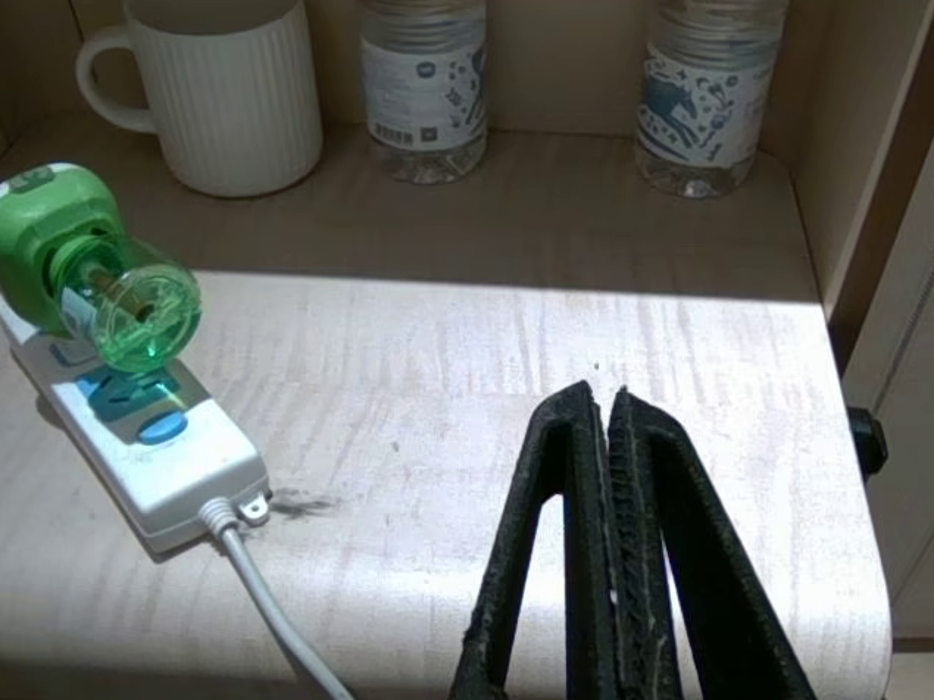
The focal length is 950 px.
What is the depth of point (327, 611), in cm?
36.1
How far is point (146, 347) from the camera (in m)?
0.347
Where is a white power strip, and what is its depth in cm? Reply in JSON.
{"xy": [168, 449], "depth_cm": 36.6}
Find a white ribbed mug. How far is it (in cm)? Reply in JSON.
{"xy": [259, 113], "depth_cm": 49.1}
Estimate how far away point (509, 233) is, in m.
0.506
